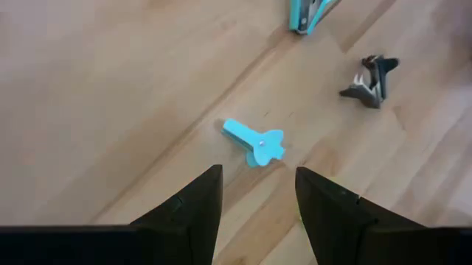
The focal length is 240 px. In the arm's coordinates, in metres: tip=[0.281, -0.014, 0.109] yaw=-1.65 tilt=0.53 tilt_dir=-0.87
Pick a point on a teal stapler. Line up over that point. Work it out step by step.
Teal stapler: at (304, 18)
Going straight down, the gripper lands at: (198, 156)
Error right in the image ≈ 0.097 m
Error up in the image ≈ 0.135 m
Image right, in the arm's axes = (cos(yaw), sin(yaw)) = (cos(-1.65), sin(-1.65)) = (-0.079, -0.997)
Image up, in the arm's axes = (-sin(yaw), cos(yaw)) = (0.997, -0.079)
Move = error right × image right + error up × image up = 0.097 × (-0.079, -0.997) + 0.135 × (0.997, -0.079) = (0.127, -0.107) m
Target = tip + move = (0.281, -0.014) + (0.127, -0.107) = (0.408, -0.121) m
Length of the move = √(0.127² + (-0.107)²) = 0.166 m
Lined up already (within 0.02 m)? 0.166 ≥ 0.02, so no
